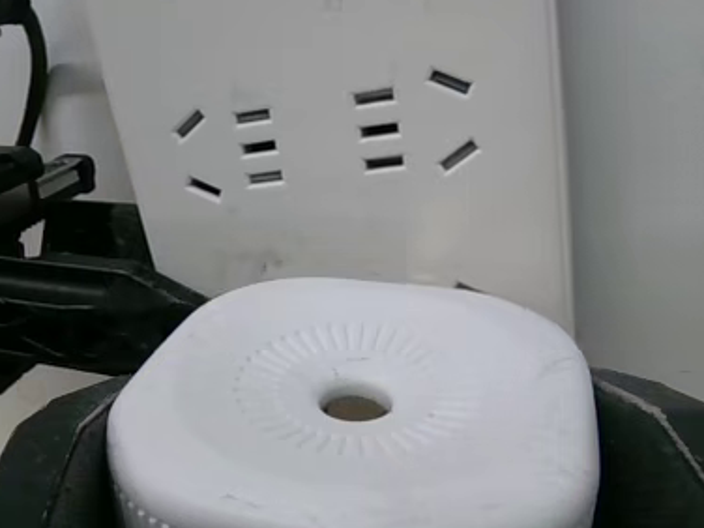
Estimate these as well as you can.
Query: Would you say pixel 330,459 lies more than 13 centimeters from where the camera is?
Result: no
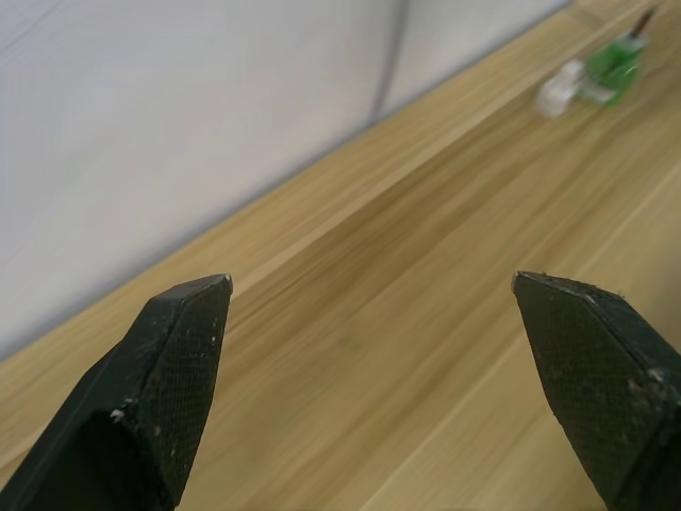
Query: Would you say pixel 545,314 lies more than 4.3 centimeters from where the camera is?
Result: yes
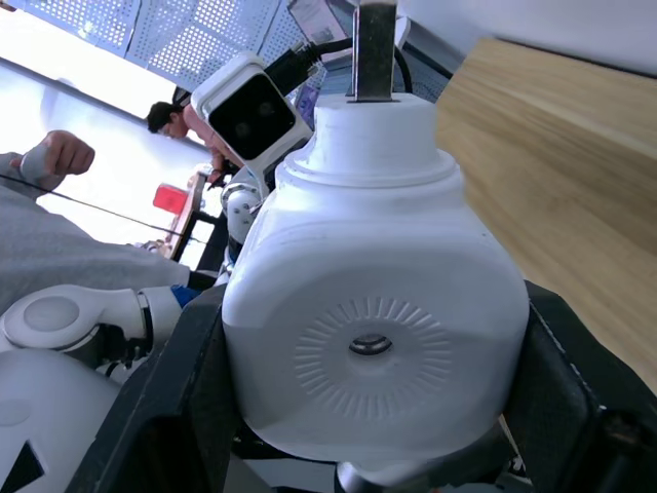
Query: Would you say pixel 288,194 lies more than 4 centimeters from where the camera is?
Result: yes
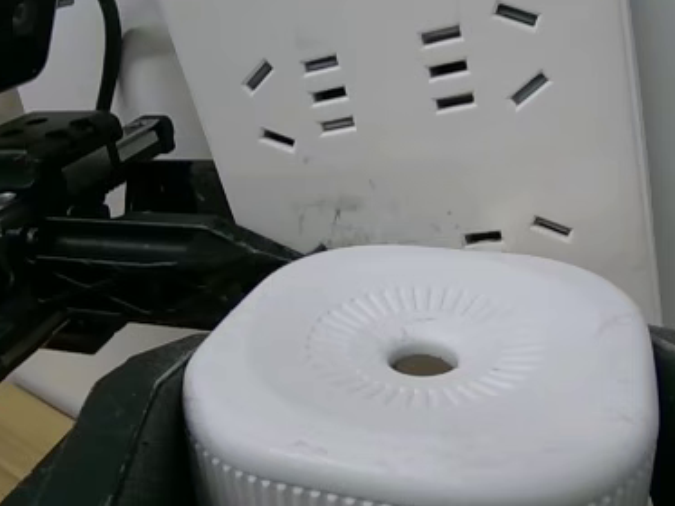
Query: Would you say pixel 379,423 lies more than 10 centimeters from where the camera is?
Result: no
